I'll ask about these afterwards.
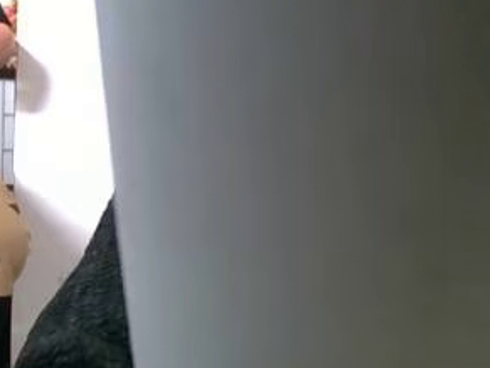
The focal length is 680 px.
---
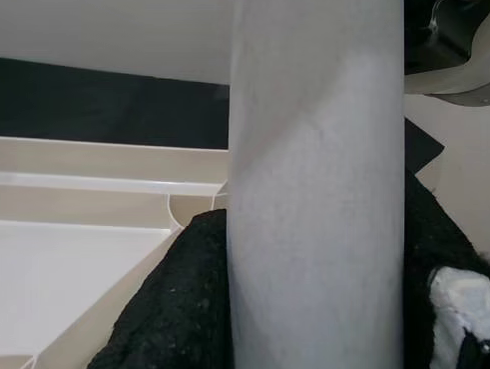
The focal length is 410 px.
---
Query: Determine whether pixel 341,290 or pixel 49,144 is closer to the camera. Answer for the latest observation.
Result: pixel 341,290
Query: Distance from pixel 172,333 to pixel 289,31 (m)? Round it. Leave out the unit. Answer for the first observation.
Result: 0.03
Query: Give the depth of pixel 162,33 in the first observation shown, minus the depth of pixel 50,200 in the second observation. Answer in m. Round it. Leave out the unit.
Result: -0.24
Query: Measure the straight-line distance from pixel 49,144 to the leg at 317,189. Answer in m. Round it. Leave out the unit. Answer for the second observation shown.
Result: 0.31
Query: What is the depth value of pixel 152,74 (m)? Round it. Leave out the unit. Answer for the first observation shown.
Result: 0.06
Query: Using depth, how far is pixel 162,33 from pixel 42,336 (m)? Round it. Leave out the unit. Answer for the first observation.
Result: 0.04
